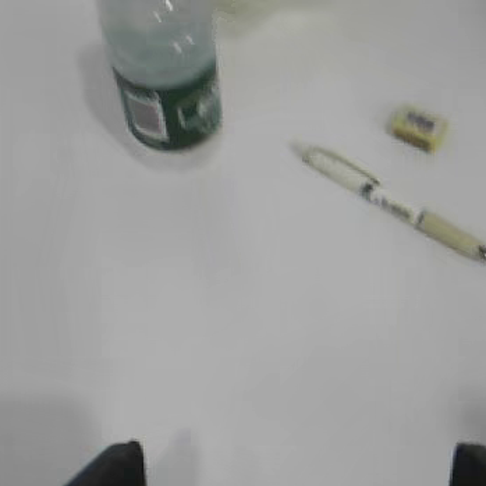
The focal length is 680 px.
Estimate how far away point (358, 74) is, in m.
0.476
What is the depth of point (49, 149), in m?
0.445
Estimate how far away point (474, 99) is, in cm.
46.8
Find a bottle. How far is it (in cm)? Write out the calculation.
Location: (160, 41)
Edges: (116, 77), (216, 68)
Apparent span = sqrt((216 - 116)^2 + (77 - 68)^2) = 100 px
Real span ≈ 5.4 cm
Distance = focal length * real span / apparent span = 680 * 5.4 / 100 = 36.7 cm
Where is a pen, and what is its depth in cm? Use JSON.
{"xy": [325, 160], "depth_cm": 43.9}
